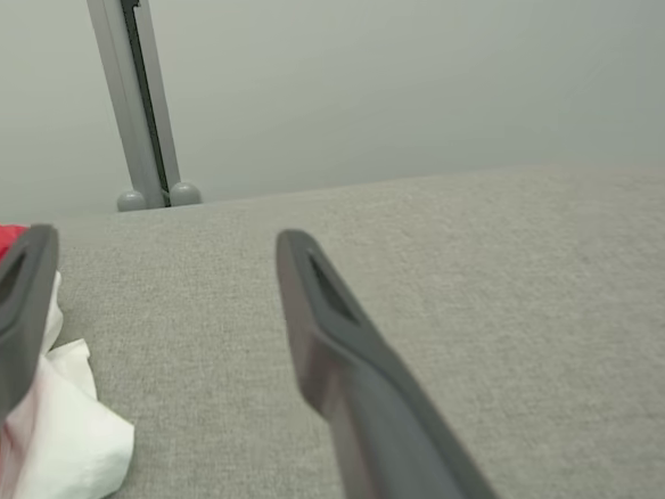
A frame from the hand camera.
How far does the camera sit from the spot at pixel 19,484, in millimeters? Just the number.
179

How far does the camera sit from the spot at pixel 246,81, in millimeters? Just the number.
635

How far does the camera sit from the spot at pixel 226,87, in millimeters? Just the number.
635

How far does the camera sit from the spot at pixel 364,66, in millimeters? Just the number.
648

How far does the camera sit from the spot at pixel 374,82, in millimeters? Just the number.
661

How far does the camera sit from the spot at pixel 433,482, in millimeters? Just the number.
67

